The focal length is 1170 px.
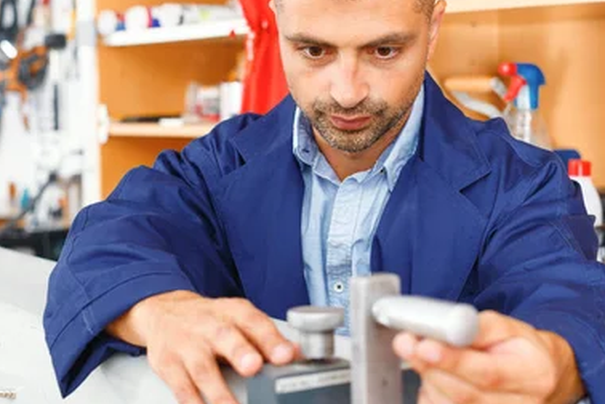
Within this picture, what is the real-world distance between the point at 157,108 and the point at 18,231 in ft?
1.97

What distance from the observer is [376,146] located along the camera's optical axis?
1311mm

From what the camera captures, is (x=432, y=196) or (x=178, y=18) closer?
(x=432, y=196)

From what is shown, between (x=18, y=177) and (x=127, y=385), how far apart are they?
392 centimetres

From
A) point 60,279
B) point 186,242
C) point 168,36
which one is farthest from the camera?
point 168,36

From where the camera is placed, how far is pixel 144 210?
1.28 m

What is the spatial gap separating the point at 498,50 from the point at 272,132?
126 centimetres

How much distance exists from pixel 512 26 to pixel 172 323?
1.77 metres

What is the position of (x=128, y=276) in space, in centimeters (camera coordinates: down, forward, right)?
(7, 104, -15)

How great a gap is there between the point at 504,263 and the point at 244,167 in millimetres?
344

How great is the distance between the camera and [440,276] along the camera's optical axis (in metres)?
1.25

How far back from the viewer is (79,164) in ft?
11.4

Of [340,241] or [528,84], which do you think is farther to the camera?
[528,84]

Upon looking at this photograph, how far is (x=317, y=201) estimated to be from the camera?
1.37 m

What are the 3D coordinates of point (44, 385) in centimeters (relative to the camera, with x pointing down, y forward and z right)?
(17, 107, -23)

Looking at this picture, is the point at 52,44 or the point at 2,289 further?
the point at 52,44

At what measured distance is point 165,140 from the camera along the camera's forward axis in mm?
3376

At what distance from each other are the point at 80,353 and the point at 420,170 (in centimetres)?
45

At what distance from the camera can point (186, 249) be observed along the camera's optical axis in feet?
4.24

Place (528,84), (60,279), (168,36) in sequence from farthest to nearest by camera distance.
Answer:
1. (168,36)
2. (528,84)
3. (60,279)

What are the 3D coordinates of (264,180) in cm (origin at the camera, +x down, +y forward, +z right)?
(-3, 136, -4)

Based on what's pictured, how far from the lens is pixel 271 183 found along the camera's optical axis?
1354mm

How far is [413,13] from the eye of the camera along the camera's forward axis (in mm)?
1164
